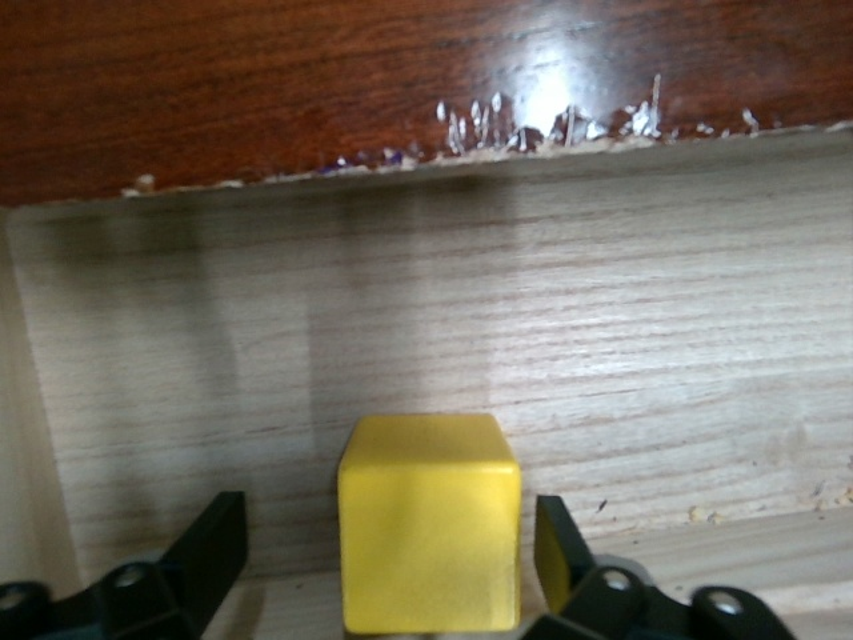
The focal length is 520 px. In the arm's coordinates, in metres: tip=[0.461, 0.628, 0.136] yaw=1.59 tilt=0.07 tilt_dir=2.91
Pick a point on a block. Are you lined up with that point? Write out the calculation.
Block: at (429, 522)
Where the gripper would land: (395, 509)
Offset right in the image: about 0.010 m
Offset up in the image: about 0.007 m, after correcting for the viewing angle (in raw pixels, the point is below the landing spot)
Image right, in the arm's axes = (cos(yaw), sin(yaw)) = (cos(1.59), sin(1.59)) = (-0.019, 1.000)
Image up, in the arm's axes = (-sin(yaw), cos(yaw)) = (-1.000, -0.019)
Move = offset right * image right + offset up * image up = 0.010 * (-0.019, 1.000) + 0.007 * (-1.000, -0.019) = (-0.007, 0.010) m
Target = tip + move = (0.461, 0.628) + (-0.007, 0.010) = (0.454, 0.638) m
Distance to move = sqrt((-0.007)^2 + 0.010^2) = 0.012 m
Lined up (within 0.02 m)? 0.012 < 0.02, so yes
